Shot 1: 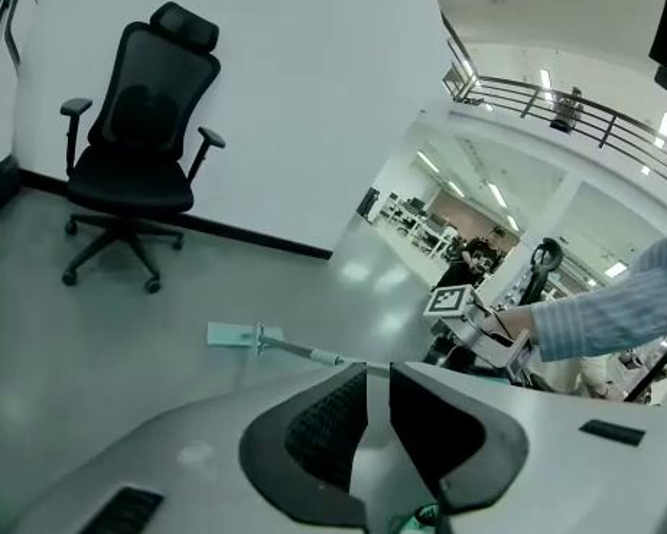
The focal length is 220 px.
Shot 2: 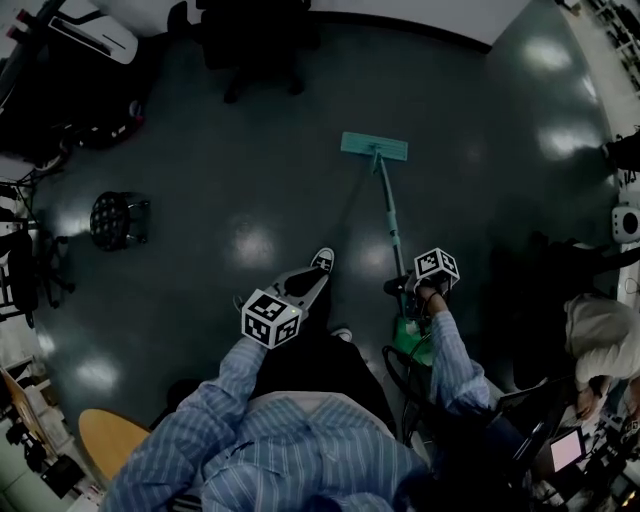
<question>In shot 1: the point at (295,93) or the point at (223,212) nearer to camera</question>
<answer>the point at (295,93)</answer>
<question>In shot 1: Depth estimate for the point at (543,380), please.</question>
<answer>approx. 66.1 centimetres</answer>
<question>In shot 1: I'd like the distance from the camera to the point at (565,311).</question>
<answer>approx. 18.5 centimetres</answer>
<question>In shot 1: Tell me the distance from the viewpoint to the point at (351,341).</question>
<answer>approx. 140.4 centimetres</answer>
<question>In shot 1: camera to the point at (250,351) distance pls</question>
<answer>approx. 99.4 centimetres</answer>
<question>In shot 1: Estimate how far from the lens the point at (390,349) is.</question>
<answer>approx. 150.6 centimetres</answer>
